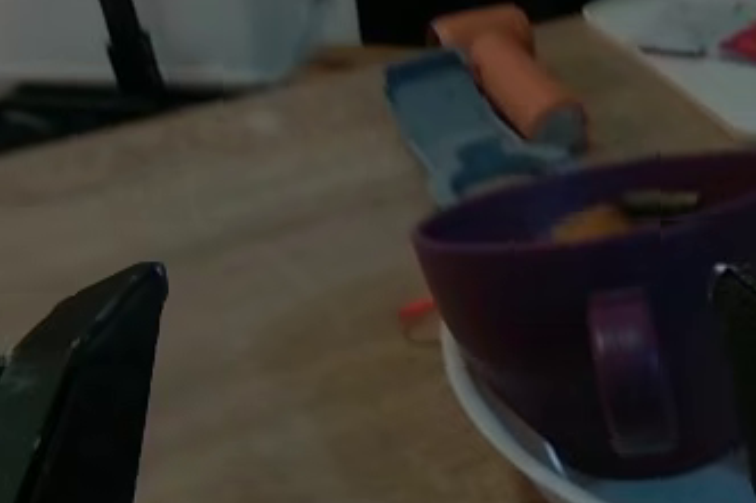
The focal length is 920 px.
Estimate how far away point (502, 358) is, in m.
0.213
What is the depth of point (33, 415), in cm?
7.3
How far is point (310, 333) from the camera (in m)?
0.353
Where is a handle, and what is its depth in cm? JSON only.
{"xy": [625, 369], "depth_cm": 17.3}
